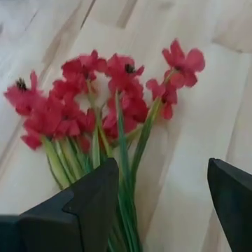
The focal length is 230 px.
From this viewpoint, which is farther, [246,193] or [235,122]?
[235,122]

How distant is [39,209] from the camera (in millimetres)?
63

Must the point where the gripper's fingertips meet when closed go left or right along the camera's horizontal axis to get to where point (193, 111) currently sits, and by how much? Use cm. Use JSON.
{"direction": "right", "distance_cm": 4.4}

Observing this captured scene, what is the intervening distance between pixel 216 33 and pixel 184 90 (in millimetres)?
74

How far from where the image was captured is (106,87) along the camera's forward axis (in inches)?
8.64

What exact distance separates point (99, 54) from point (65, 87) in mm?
58

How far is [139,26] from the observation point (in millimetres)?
236

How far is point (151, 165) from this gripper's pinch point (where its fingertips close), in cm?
8.7

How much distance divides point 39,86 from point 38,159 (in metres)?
0.071

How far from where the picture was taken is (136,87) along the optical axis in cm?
18.7

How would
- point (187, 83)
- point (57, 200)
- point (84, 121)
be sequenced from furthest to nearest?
point (84, 121)
point (187, 83)
point (57, 200)

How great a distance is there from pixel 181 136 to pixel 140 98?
0.050 metres

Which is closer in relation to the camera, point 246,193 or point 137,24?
point 246,193

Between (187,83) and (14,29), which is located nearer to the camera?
(187,83)

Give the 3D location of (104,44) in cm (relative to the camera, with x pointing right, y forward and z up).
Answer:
(-2.1, 23.4, 8.3)

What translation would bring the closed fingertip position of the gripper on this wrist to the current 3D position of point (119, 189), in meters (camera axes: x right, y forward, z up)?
(-0.023, 0.071, -0.031)

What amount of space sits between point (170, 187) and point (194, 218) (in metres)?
0.031

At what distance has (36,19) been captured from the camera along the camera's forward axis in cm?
25.0

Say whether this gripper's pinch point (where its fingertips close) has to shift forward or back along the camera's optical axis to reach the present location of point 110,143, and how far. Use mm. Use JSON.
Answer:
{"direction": "forward", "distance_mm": 80}

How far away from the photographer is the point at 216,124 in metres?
0.199

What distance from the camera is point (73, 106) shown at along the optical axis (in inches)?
7.59

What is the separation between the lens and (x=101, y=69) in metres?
0.189

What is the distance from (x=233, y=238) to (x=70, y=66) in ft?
0.560

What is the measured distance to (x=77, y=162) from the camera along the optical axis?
188mm

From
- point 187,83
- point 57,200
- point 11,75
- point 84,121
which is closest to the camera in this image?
point 57,200

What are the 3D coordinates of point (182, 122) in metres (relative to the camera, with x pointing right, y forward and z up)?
(0.051, 0.203, 0.003)

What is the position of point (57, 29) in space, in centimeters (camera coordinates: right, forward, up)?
(-7.2, 24.5, 10.2)
